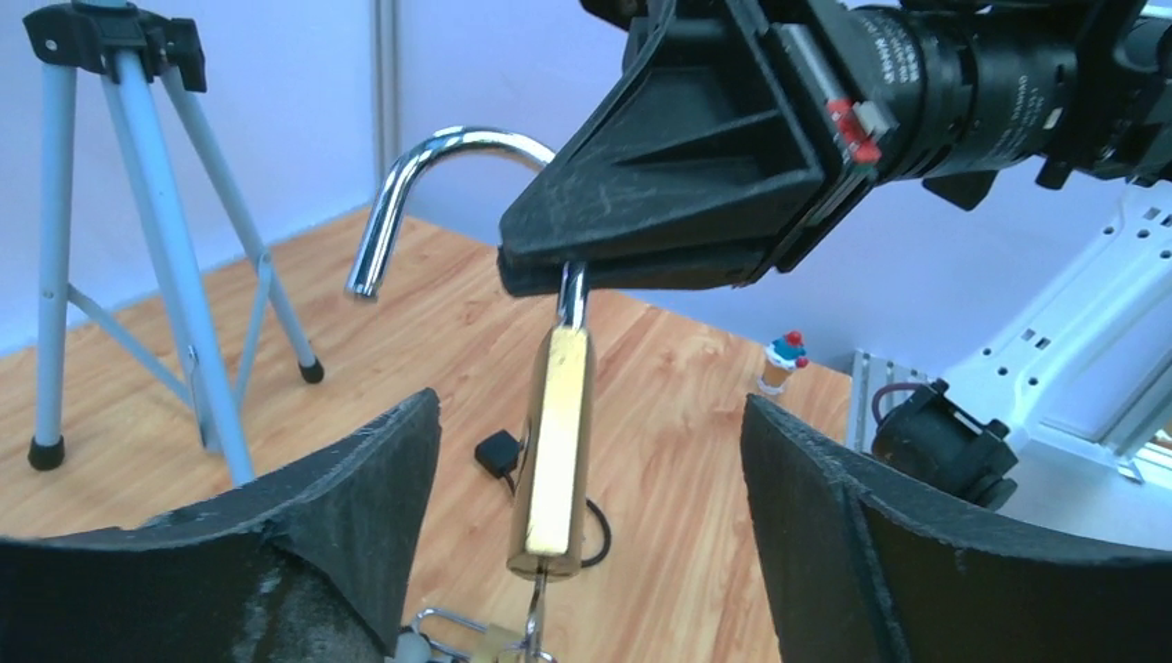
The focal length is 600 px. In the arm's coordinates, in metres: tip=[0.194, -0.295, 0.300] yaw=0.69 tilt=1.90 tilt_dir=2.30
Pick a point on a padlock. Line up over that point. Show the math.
Padlock: pixel (554, 442)
Spot straight below the gripper: (591, 407)
Error right in the image ~ -0.008 m
Error up in the image ~ -0.024 m
Image right, in the arm's axes = (cos(yaw), sin(yaw)) = (cos(0.69), sin(0.69)) = (0.771, 0.637)
Image up, in the arm's axes = (-sin(yaw), cos(yaw)) = (-0.637, 0.771)
Move = error right * image right + error up * image up = -0.008 * (0.771, 0.637) + (-0.024) * (-0.637, 0.771) = (0.009, -0.024) m
Target = tip + move = (0.194, -0.295) + (0.009, -0.024) = (0.203, -0.319) m
Length of the move = sqrt(0.009**2 + (-0.024)**2) = 0.026 m
Lined up before moving (within 0.02 m)? 0.026 >= 0.02, so no
